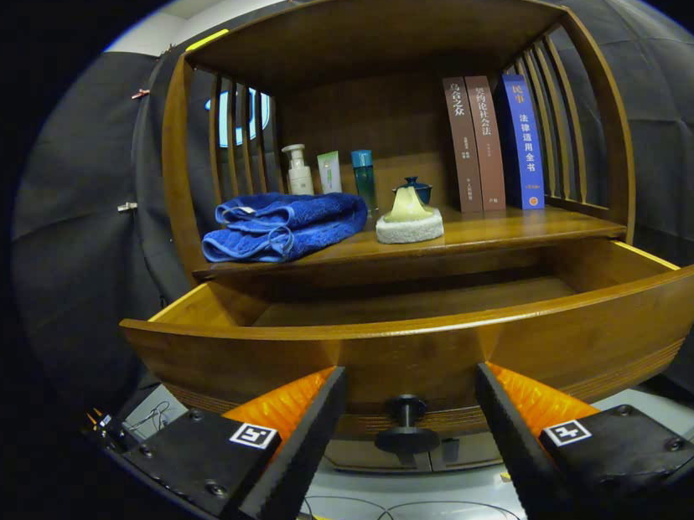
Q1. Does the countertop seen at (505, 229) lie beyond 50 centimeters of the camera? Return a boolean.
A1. false

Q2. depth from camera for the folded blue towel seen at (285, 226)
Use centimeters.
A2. 26.4 centimeters

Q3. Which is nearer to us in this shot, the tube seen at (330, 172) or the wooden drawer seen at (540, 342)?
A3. the wooden drawer

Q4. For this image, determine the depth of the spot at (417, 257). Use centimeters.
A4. 24.7 centimeters

